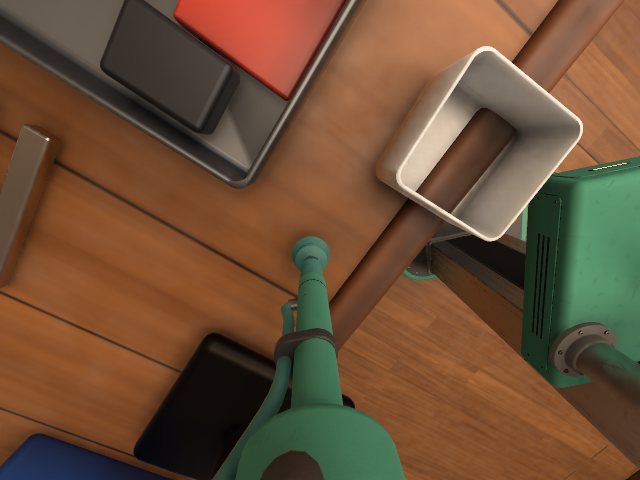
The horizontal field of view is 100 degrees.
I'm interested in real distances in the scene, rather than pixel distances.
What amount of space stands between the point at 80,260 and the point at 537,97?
0.369m

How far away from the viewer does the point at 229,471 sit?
7.6 cm

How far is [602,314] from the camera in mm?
373

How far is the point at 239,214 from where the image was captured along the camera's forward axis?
234 millimetres

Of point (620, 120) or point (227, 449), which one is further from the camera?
point (620, 120)

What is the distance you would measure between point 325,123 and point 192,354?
0.244m

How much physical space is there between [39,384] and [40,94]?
11.04 inches

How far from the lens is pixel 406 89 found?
0.688 feet

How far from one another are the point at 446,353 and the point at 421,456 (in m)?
0.802

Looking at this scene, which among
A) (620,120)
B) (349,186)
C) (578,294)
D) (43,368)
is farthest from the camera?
(620,120)

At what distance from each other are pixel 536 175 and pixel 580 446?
2629mm

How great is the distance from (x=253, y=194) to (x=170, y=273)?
108 millimetres

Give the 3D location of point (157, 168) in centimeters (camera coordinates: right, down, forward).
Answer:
(-13.2, -5.8, 21.9)

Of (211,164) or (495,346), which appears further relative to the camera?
(495,346)

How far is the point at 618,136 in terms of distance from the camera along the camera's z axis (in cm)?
116.4

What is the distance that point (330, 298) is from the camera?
26.3cm

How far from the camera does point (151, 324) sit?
0.861ft

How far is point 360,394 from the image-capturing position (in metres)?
1.542

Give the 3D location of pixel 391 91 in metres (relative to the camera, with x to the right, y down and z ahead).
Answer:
(0.056, -0.115, 0.210)

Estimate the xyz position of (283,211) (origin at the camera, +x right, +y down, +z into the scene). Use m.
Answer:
(-0.032, -0.025, 0.235)

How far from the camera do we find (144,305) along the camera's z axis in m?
0.256

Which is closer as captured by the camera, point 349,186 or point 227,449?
point 349,186

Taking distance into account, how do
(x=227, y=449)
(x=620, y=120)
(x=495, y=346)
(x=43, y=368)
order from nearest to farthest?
(x=227, y=449)
(x=43, y=368)
(x=620, y=120)
(x=495, y=346)
